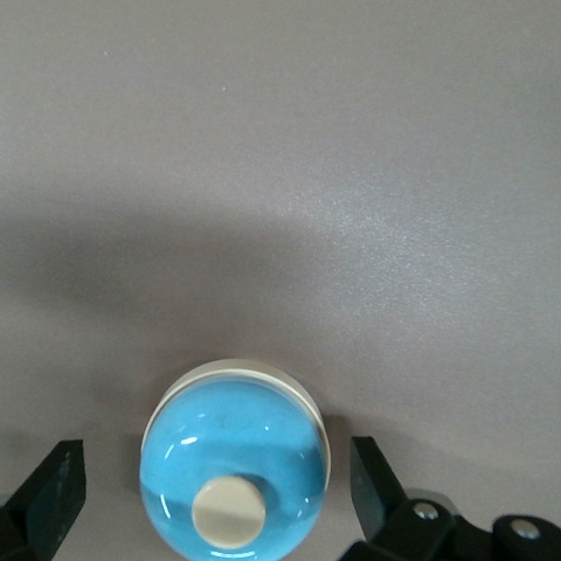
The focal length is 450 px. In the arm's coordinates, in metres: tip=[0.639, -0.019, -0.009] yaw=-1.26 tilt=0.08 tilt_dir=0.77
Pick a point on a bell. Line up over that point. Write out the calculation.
Bell: at (234, 468)
Spot straight below the gripper: (217, 446)
Gap right in the picture ≈ 0.008 m
Gap up in the picture ≈ 0.010 m, ignoring height (the point only appears below the landing spot because of the viewpoint)
Picture right, in the arm's axes = (cos(yaw), sin(yaw)) = (cos(-1.26), sin(-1.26)) = (0.306, -0.952)
Picture up, in the arm's axes = (-sin(yaw), cos(yaw)) = (0.952, 0.306)
Move = gap right × picture right + gap up × picture up = 0.008 × (0.306, -0.952) + 0.010 × (0.952, 0.306) = (0.012, -0.005) m
Target = tip + move = (0.639, -0.019) + (0.012, -0.005) = (0.651, -0.024) m
Distance to move = √(0.012² + (-0.005)²) = 0.013 m
Lined up already (within 0.02 m)? 0.013 < 0.02, so yes
